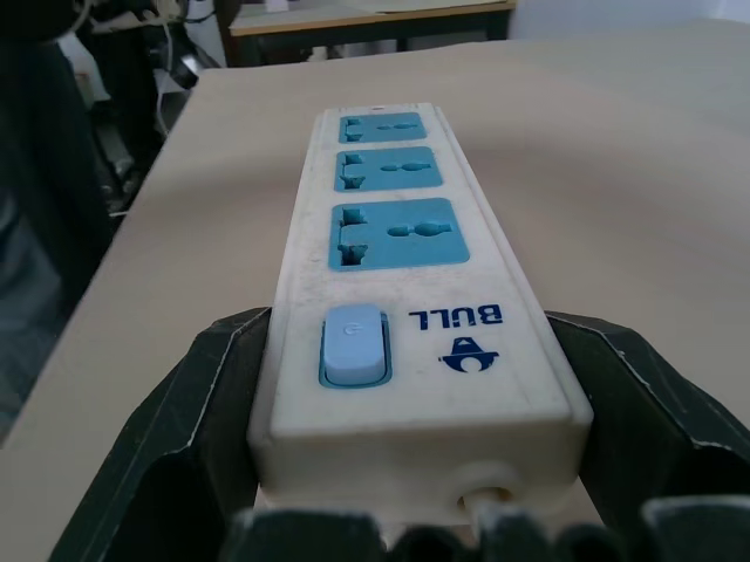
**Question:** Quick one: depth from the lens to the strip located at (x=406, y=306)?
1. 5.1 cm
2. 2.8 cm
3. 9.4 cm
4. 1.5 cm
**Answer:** 3

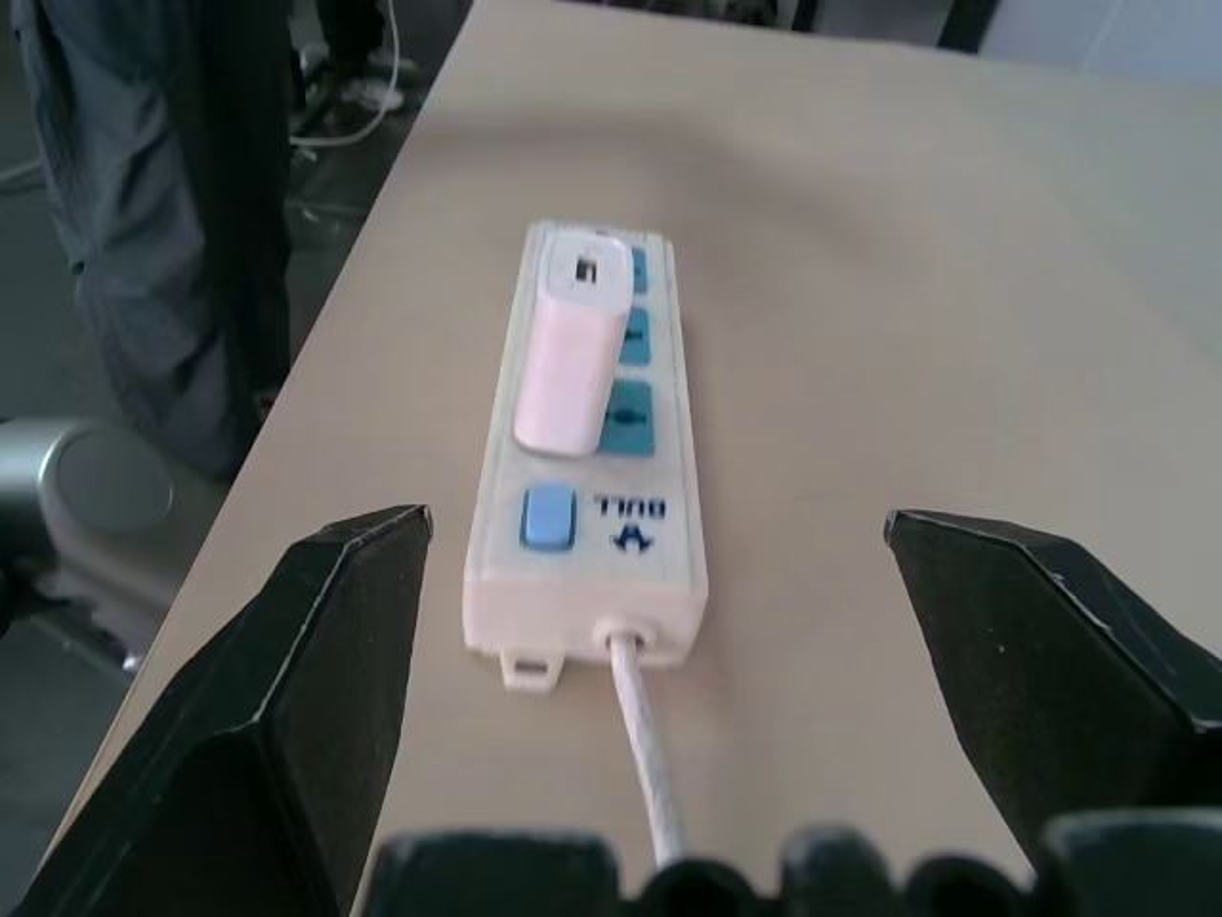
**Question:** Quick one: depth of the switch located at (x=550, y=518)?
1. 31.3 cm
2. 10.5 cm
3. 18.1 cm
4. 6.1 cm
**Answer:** 3

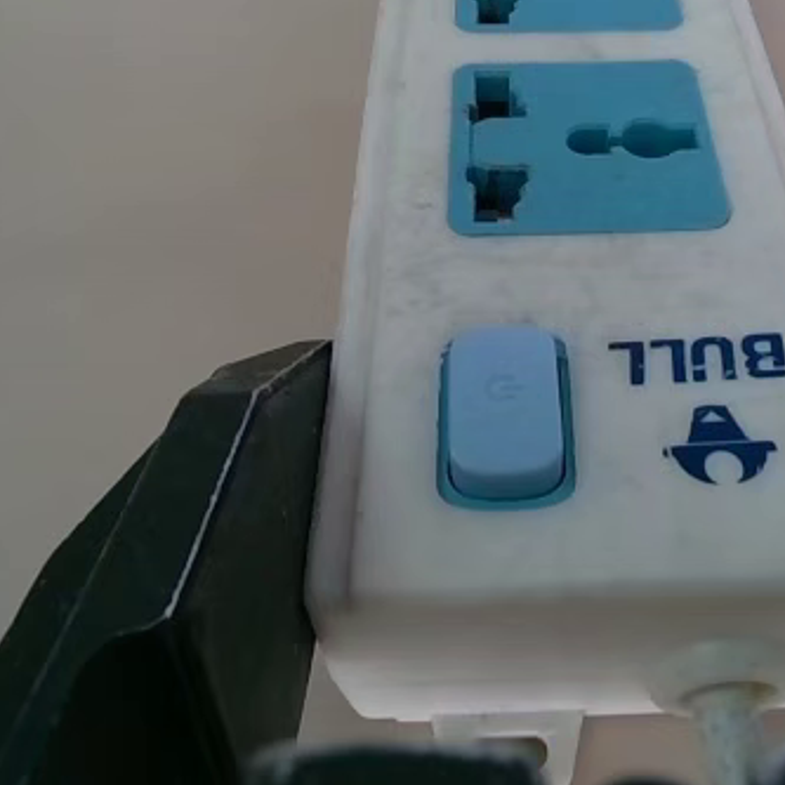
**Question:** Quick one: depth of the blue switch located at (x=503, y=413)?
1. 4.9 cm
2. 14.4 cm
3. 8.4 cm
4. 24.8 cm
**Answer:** 3

